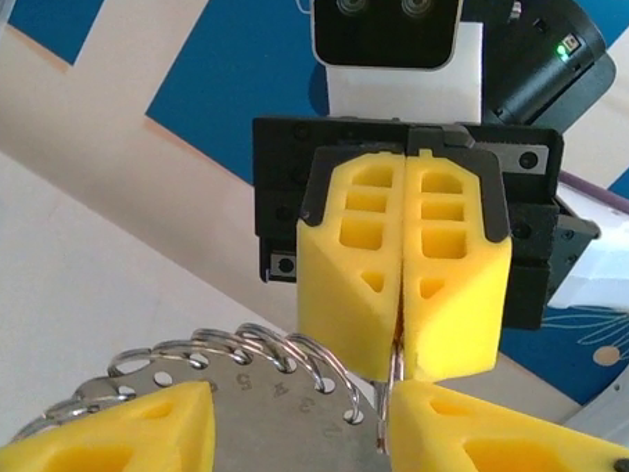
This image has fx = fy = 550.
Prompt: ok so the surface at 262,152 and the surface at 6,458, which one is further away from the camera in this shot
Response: the surface at 262,152

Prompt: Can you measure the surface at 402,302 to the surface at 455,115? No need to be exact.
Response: around 9 cm

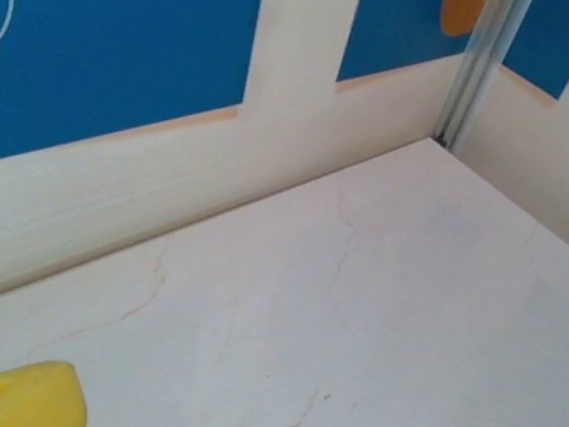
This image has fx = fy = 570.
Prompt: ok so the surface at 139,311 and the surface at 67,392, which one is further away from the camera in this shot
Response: the surface at 139,311

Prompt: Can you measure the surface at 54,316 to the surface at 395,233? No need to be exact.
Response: around 36 cm

